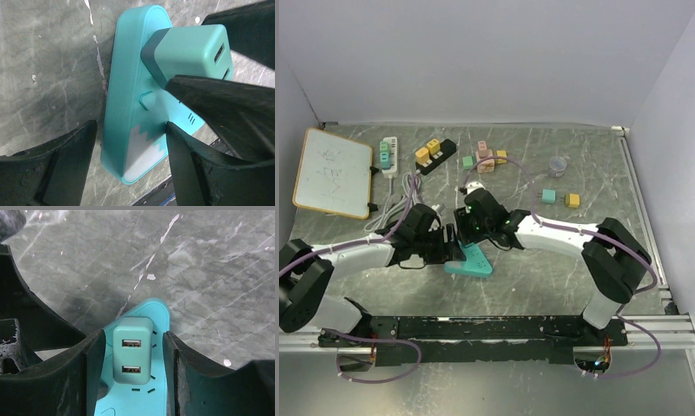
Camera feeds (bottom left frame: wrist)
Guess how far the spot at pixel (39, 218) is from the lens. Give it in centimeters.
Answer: 22.5 cm
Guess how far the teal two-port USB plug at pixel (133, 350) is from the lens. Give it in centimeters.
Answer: 14.3 cm
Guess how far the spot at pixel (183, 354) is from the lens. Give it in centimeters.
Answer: 9.4 cm
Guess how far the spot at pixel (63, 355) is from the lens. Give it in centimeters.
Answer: 9.2 cm
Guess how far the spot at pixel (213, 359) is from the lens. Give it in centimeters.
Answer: 19.5 cm
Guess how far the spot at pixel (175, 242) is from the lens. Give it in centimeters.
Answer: 18.9 cm
